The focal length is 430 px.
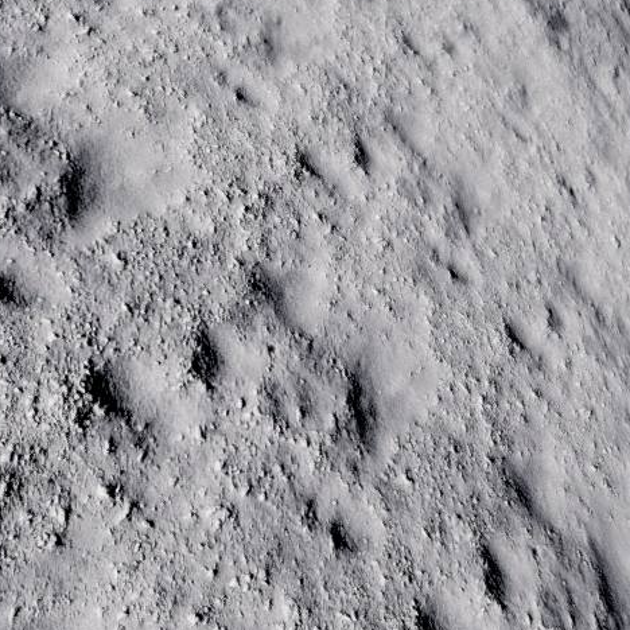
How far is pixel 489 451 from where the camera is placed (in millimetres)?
5868

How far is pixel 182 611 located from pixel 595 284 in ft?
27.7

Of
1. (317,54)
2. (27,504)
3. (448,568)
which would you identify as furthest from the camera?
(317,54)

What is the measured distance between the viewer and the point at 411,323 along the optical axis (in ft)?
19.8

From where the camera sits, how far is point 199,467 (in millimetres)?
4147

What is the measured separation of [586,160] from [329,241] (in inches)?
284

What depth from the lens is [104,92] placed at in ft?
16.9

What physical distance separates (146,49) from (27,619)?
6.45m

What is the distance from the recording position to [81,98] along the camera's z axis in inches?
197

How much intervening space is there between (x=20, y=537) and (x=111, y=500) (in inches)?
27.2

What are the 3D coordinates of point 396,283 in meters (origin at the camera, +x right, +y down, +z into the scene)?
(1.13, -0.45, 6.16)

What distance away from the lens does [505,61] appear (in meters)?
9.62

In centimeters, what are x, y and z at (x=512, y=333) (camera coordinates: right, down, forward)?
(301, 27, 687)

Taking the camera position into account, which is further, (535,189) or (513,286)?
(535,189)

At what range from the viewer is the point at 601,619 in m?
5.67

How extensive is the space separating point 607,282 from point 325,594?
7663 mm

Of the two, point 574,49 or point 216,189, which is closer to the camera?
point 216,189

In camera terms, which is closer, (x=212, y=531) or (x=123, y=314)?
(x=212, y=531)

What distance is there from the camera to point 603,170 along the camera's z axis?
9872 mm

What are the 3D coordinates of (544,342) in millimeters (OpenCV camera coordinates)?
(3608, 426, 7120)

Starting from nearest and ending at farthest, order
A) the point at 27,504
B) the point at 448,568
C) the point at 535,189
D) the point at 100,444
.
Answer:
the point at 27,504, the point at 100,444, the point at 448,568, the point at 535,189

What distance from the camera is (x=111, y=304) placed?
4323 millimetres

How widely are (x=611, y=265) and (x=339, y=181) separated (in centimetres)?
598
